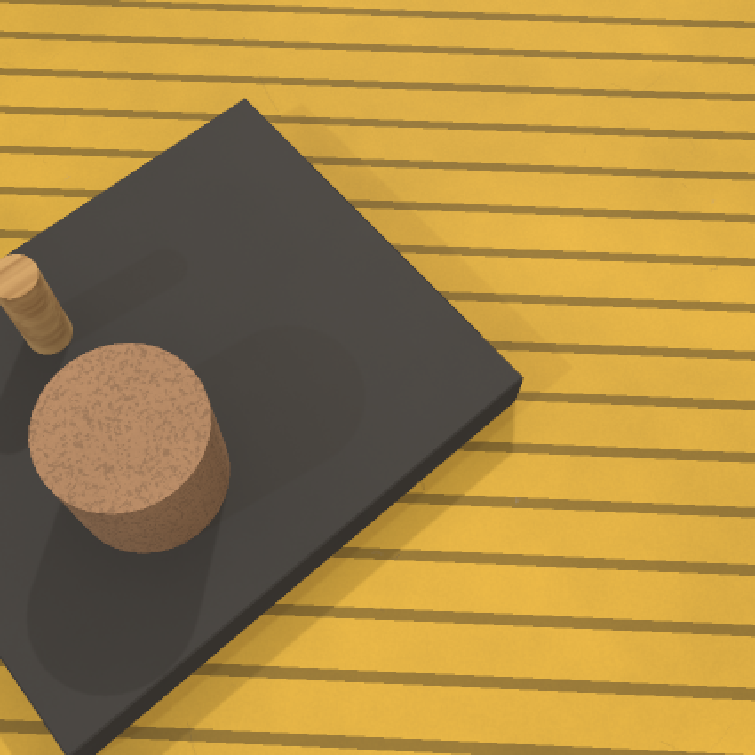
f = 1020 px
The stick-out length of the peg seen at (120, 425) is 4 cm.
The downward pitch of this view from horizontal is 67°.
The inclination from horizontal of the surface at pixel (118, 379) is 0°.
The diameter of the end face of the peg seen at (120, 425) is 4 cm.
